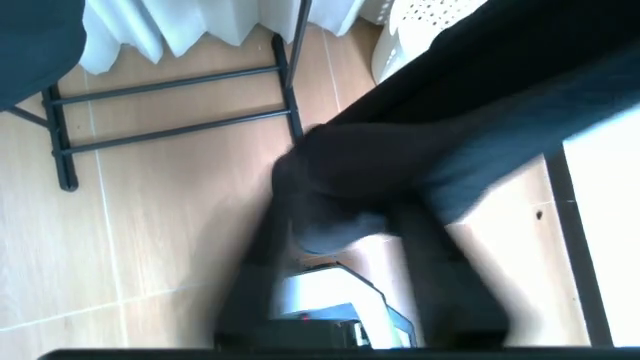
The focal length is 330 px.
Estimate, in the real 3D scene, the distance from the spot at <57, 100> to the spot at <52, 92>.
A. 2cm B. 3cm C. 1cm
B
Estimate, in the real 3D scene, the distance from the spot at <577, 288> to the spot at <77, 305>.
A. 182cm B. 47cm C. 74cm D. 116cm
A
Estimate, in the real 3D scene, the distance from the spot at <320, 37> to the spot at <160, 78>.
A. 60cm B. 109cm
A
